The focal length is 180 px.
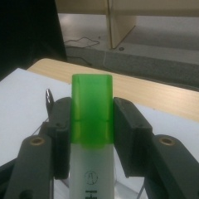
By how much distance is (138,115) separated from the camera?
8.3cm

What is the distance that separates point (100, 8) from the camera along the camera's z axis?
1.571 metres

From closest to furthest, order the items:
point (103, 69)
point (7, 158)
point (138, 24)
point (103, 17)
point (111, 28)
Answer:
point (7, 158) < point (111, 28) < point (103, 69) < point (138, 24) < point (103, 17)

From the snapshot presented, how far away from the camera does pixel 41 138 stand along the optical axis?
6.8cm

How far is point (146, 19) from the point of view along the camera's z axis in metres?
2.198

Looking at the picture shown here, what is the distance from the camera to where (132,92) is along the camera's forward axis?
1.369ft

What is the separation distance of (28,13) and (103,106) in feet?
4.049

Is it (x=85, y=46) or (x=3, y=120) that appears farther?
(x=85, y=46)

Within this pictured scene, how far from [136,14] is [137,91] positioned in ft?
4.370

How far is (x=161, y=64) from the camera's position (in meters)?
1.580

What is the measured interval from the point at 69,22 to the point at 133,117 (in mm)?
2680

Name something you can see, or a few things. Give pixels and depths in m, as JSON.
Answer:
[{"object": "green cap", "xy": [91, 109], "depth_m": 0.087}]

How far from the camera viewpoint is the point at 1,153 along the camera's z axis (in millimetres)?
307

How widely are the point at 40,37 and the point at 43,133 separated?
1321 mm

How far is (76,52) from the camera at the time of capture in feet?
6.323

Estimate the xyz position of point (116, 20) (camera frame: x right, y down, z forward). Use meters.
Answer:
(0.154, -0.736, 1.705)

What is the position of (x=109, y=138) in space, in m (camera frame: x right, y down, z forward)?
(0.004, 0.019, 0.089)

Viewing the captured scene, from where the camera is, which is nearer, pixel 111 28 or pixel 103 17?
pixel 111 28
